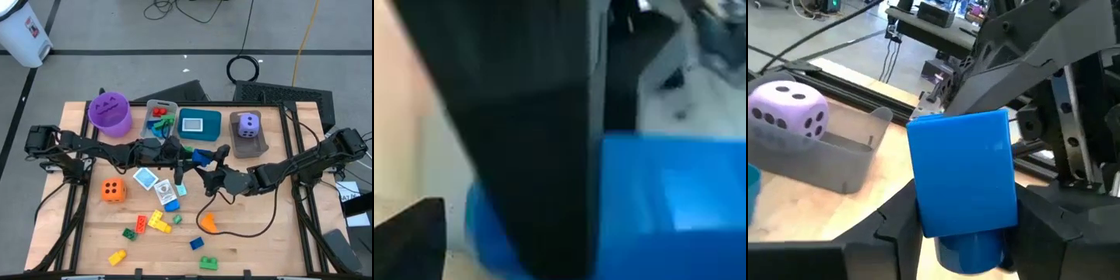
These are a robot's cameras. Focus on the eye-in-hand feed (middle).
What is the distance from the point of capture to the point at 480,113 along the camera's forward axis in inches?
3.99

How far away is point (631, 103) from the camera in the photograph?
0.491 feet

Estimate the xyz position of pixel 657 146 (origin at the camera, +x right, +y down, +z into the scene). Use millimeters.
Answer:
(19, 1, 106)

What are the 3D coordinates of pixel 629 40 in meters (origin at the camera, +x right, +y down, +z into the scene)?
(0.020, -0.030, 0.160)

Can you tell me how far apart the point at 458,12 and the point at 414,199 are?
0.979 feet

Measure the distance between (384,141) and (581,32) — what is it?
0.317 metres

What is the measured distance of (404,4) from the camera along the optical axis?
10.4 centimetres

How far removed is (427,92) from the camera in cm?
45.1

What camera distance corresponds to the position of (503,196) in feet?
0.330

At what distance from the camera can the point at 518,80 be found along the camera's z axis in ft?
0.330

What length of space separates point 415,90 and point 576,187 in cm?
36.8

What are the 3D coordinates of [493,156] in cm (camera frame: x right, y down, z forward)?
(-1.3, 0.3, 10.1)

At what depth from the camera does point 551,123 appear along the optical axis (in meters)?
0.099

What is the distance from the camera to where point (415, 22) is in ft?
0.341

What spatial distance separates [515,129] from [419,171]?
313 mm

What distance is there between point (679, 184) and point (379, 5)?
0.416 meters

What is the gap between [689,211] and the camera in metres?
0.100

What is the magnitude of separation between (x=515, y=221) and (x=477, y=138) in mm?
17
